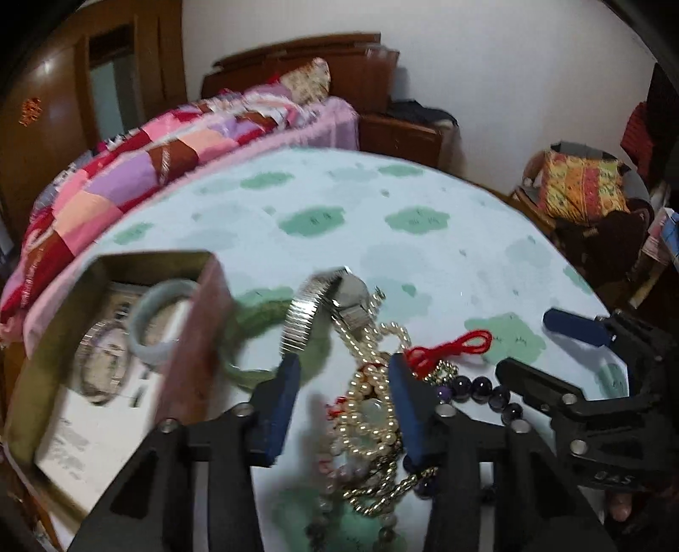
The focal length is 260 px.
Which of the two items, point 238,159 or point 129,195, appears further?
point 238,159

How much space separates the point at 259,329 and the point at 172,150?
2.991ft

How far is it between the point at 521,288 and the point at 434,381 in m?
0.13

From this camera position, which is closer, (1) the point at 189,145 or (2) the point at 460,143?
(1) the point at 189,145

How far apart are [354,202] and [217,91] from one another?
8.585 ft

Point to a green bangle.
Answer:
(251,336)

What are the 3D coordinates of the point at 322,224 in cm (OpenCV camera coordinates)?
(-1.9, -6.5, 24.5)

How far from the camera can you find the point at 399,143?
1.31 m

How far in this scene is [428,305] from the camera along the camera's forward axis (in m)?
0.18

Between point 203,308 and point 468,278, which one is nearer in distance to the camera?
point 203,308

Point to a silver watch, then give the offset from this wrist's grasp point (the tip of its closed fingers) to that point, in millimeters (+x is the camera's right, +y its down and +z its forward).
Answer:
[325, 301], offset (-11, -29, 47)

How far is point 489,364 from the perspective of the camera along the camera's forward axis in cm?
14.8

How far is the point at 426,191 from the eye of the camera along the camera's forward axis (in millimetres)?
290

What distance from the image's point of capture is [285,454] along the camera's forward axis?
11.5 centimetres

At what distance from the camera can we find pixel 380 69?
45.34 inches

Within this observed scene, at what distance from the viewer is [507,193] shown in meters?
1.47

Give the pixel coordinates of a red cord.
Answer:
(450, 348)

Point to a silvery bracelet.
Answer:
[104, 361]

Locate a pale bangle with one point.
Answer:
[157,323]

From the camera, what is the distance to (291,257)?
216 mm

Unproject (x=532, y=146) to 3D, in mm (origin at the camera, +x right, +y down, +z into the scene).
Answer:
(1235, -946, 1153)

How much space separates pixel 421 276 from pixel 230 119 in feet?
3.91
